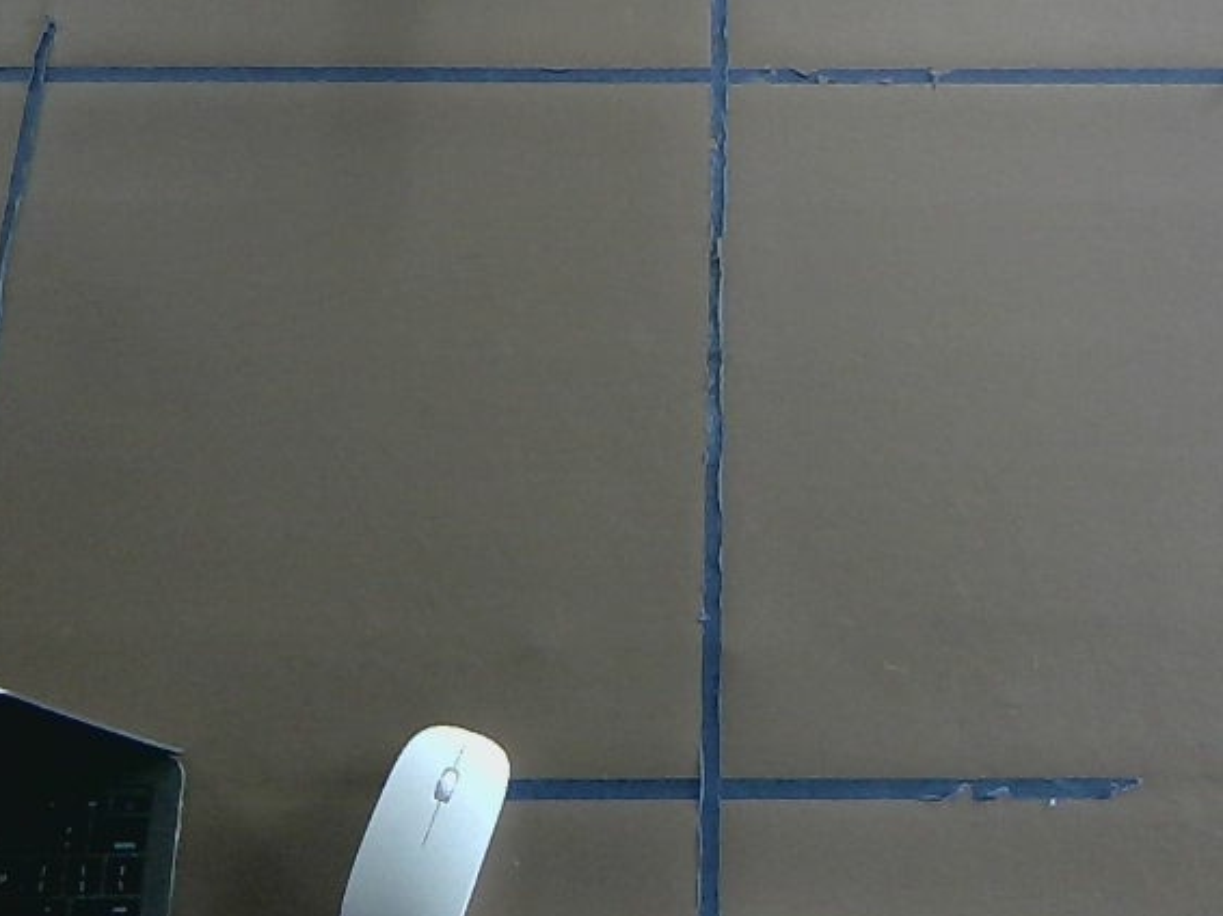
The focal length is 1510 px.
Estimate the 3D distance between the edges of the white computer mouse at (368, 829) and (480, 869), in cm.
5.8
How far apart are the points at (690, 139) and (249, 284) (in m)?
0.263
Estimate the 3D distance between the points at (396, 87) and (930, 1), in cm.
32.4
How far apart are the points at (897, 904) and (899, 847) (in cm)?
2.6
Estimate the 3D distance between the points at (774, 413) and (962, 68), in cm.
24.0
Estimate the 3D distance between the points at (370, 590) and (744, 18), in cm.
39.2
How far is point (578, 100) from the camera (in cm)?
89.2
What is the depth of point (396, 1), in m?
0.913
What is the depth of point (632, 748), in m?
0.761
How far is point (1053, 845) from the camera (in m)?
0.746
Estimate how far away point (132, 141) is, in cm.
87.7
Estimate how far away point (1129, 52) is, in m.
0.900
